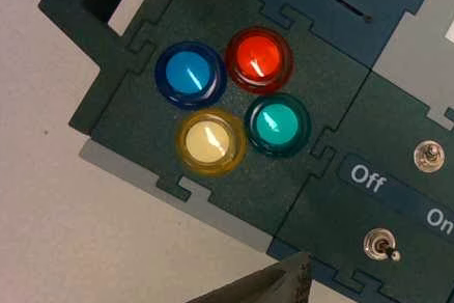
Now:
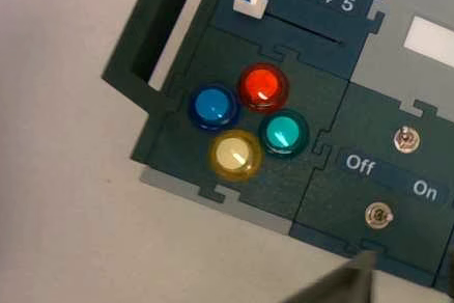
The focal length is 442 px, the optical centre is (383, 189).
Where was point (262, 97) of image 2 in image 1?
[257, 72]
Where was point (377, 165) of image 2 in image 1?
[388, 182]
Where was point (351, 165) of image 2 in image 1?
[357, 178]
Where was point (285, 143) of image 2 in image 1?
[278, 137]
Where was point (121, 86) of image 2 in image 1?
[66, 24]
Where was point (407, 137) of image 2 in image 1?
[430, 153]
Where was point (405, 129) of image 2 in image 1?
[430, 142]
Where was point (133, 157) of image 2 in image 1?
[73, 123]
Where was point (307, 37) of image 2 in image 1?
[326, 3]
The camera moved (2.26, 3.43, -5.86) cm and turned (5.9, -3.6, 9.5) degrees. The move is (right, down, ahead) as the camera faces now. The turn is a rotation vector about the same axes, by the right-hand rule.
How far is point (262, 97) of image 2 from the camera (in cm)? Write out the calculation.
Same point in image 1: (257, 72)
Lens distortion: small
Without the rotation = (257, 72) rotated by (-5.9, 3.6, -9.5) degrees = (275, 140)
Parallax in y = 140 - 97 = 43 px
Pixels from centre = 140 - 189 = -49 px
Depth = (focal length * move down - pixels from centre * move ahead) / parallax = (442 * 3.43 - (-49) * (-5.86)) / 43 = (1516.06 - 287.14) / 43 = 1228.92 / 43 = 28.6 cm
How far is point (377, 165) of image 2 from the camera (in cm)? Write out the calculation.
Same point in image 1: (388, 182)
Lens distortion: small
Without the rotation = (388, 182) rotated by (-5.9, 3.6, -9.5) degrees = (418, 224)
Parallax in y = 224 - 165 = 59 px
Pixels from centre = 224 - 189 = 35 px
Depth = (focal length * move down - pixels from centre * move ahead) / parallax = (442 * 3.43 - 35 * (-5.86)) / 59 = (1516.06 - (-205.1)) / 59 = 1721.16 / 59 = 29.2 cm
